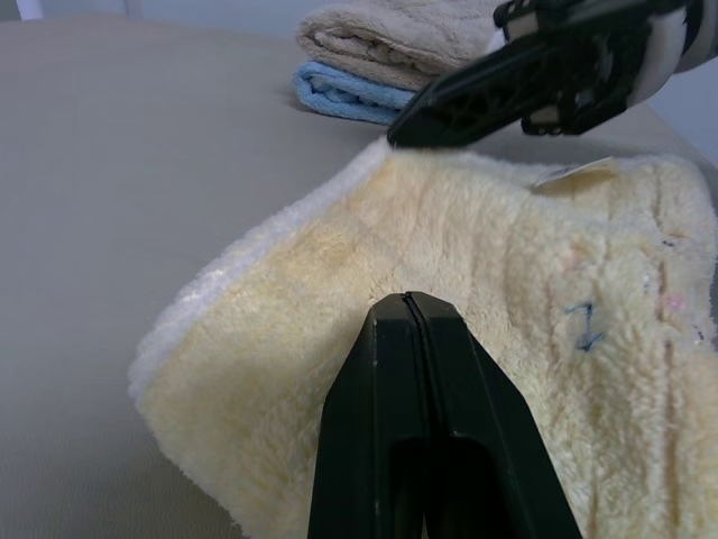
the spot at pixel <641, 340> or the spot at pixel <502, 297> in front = the spot at pixel <641, 340>
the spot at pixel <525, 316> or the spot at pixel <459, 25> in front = the spot at pixel <525, 316>
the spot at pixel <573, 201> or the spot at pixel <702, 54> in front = the spot at pixel <573, 201>
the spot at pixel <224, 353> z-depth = 3.6 inches
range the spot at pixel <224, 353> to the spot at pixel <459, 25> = 11.4 inches
